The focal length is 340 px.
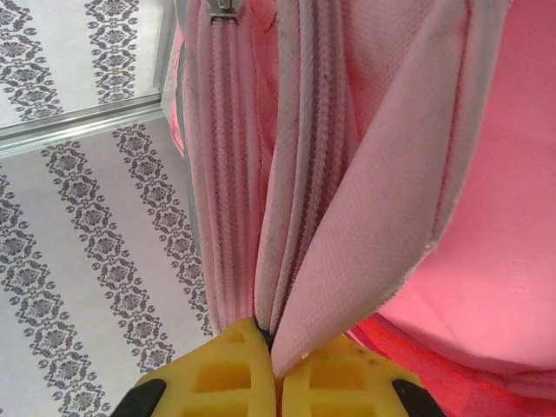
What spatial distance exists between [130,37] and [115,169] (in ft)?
0.908

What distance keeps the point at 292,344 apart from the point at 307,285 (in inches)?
0.51

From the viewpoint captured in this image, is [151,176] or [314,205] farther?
[151,176]

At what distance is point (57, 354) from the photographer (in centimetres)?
60.0

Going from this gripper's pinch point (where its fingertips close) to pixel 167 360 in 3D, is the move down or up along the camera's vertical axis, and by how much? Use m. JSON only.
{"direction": "down", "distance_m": 0.257}

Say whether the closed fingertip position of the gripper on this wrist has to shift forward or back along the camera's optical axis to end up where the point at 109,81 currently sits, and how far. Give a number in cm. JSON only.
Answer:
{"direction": "forward", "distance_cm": 51.7}

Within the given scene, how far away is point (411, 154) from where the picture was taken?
0.062 m

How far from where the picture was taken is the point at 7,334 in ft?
1.900

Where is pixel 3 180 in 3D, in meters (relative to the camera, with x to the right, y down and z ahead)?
(-0.506, -0.059, 0.622)

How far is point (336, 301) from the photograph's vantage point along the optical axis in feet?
0.220

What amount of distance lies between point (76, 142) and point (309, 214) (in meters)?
0.746

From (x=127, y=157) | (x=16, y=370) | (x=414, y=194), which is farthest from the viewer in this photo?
(x=127, y=157)

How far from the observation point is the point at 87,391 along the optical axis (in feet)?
1.985

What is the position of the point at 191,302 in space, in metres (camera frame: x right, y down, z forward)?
(-0.179, 0.188, 0.707)

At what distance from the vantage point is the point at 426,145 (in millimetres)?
62

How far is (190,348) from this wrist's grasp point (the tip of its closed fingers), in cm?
66.6

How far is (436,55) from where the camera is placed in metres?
0.060

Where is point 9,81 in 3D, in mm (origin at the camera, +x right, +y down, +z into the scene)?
(-405, -198, 511)

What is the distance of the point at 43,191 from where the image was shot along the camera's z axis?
64.3 centimetres

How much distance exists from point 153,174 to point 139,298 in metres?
0.258

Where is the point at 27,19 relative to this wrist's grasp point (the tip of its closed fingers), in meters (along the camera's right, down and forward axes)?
(-0.313, -0.275, 0.328)

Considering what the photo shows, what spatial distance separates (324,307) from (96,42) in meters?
0.586

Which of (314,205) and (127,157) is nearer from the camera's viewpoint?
(314,205)

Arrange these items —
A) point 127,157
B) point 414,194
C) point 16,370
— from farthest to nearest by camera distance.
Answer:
point 127,157 > point 16,370 > point 414,194

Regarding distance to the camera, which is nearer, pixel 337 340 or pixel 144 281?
pixel 337 340

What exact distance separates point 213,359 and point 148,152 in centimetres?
73.3

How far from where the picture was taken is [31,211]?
24.78 inches
